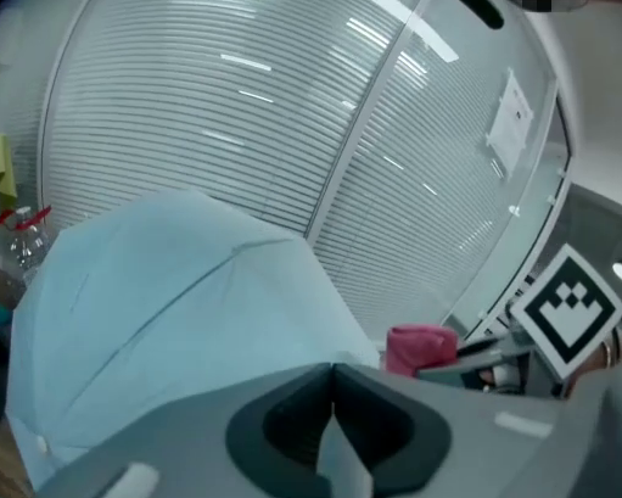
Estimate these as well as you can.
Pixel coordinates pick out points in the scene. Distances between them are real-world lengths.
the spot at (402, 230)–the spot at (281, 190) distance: 519 mm.
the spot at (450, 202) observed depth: 724 mm.
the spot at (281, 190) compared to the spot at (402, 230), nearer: The spot at (281, 190).
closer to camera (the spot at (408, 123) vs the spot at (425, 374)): The spot at (425, 374).
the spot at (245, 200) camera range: 575 mm.
